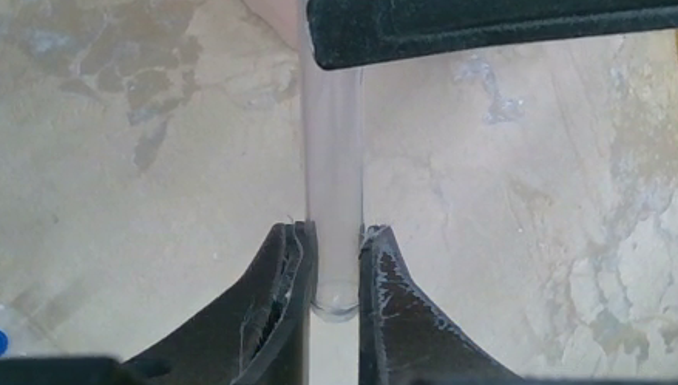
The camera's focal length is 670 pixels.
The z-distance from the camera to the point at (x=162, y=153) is 405mm.
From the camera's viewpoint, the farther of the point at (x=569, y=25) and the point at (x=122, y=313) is the point at (x=122, y=313).
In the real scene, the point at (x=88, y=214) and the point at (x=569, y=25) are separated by 337mm, point to point.
